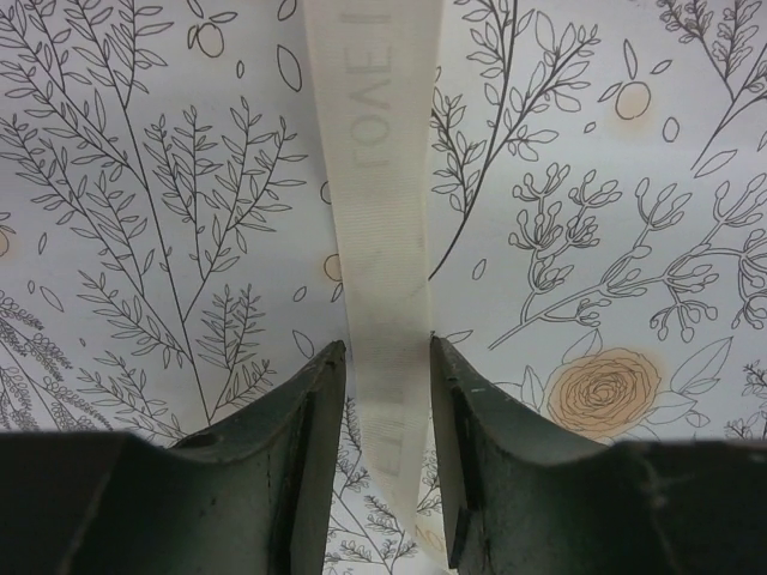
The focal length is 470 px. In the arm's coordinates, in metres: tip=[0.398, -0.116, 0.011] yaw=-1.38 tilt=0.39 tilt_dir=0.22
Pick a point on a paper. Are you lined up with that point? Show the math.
Paper: at (605, 131)
Going straight down, the gripper lands at: (384, 347)
Gap right in the picture ≈ 0.059 m
Gap up in the picture ≈ 0.066 m
Picture right, in the arm's axes = (cos(yaw), sin(yaw)) = (cos(-1.38), sin(-1.38)) = (0.190, -0.982)
Picture up, in the arm's axes = (-sin(yaw), cos(yaw)) = (0.982, 0.190)
Move = gap right × picture right + gap up × picture up = 0.059 × (0.190, -0.982) + 0.066 × (0.982, 0.190) = (0.076, -0.045) m
New position = tip + move = (0.398, -0.116) + (0.076, -0.045) = (0.474, -0.161) m
Distance to move = √(0.076² + (-0.045)²) = 0.088 m
Lined up (within 0.02 m)? 0.088 ≥ 0.02, so no
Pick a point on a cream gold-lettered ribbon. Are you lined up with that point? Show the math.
Cream gold-lettered ribbon: at (374, 48)
Going straight down, the gripper lands at: (384, 347)
Gap right in the picture ≈ -0.002 m
Gap up in the picture ≈ 0.086 m
Picture right, in the arm's axes = (cos(yaw), sin(yaw)) = (cos(-1.38), sin(-1.38)) = (0.190, -0.982)
Picture up, in the arm's axes = (-sin(yaw), cos(yaw)) = (0.982, 0.190)
Move = gap right × picture right + gap up × picture up = -0.002 × (0.190, -0.982) + 0.086 × (0.982, 0.190) = (0.084, 0.018) m
New position = tip + move = (0.398, -0.116) + (0.084, 0.018) = (0.482, -0.098) m
Distance to move = √(0.084² + 0.018²) = 0.086 m
Lined up (within 0.02 m)? 0.086 ≥ 0.02, so no
